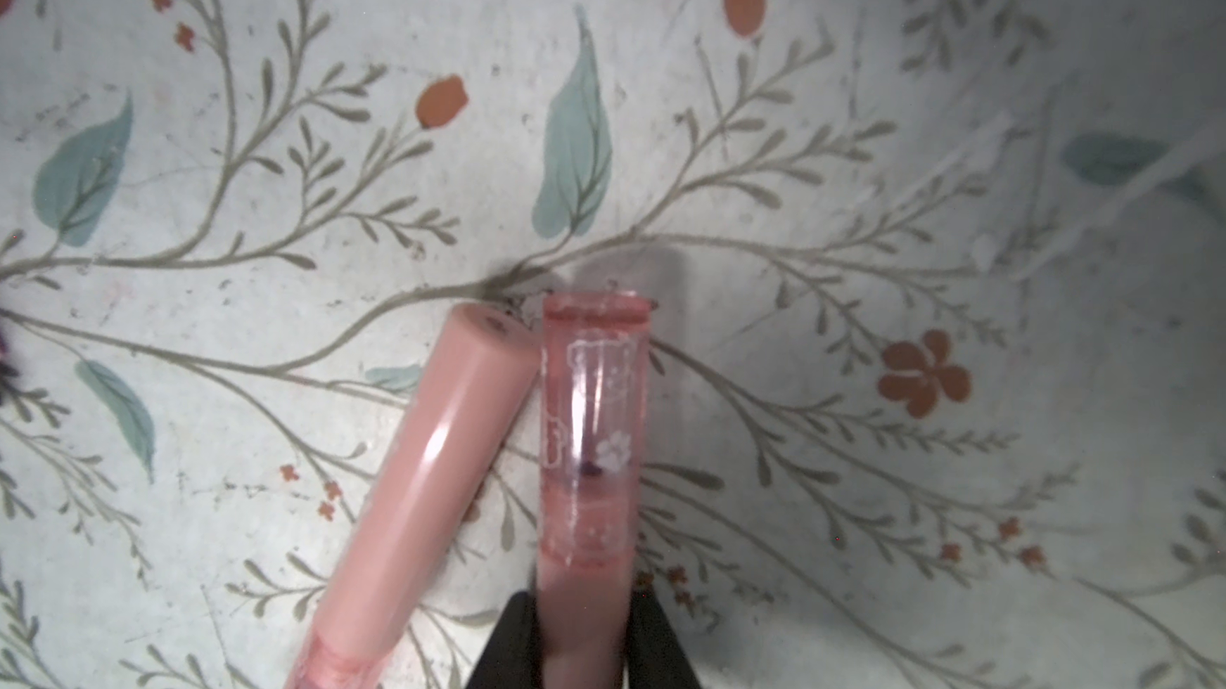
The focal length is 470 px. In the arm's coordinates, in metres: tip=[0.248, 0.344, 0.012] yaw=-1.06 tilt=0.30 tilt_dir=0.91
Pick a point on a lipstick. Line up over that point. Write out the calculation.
Lipstick: pixel (465, 440)
Going straight down, the gripper lands at: (591, 621)
Error right in the image ≈ -0.020 m
Error up in the image ≈ 0.040 m
Image right, in the arm's axes = (cos(yaw), sin(yaw)) = (cos(-1.06), sin(-1.06)) = (0.489, -0.872)
Image up, in the arm's axes = (-sin(yaw), cos(yaw)) = (0.872, 0.489)
Move = error right × image right + error up × image up = -0.020 × (0.489, -0.872) + 0.040 × (0.872, 0.489) = (0.025, 0.037) m
Goal = tip + move = (0.248, 0.344) + (0.025, 0.037) = (0.273, 0.381) m
Length of the move = √(0.025² + 0.037²) = 0.045 m
Lined up to begin with (within 0.02 m)? 0.045 ≥ 0.02, so no
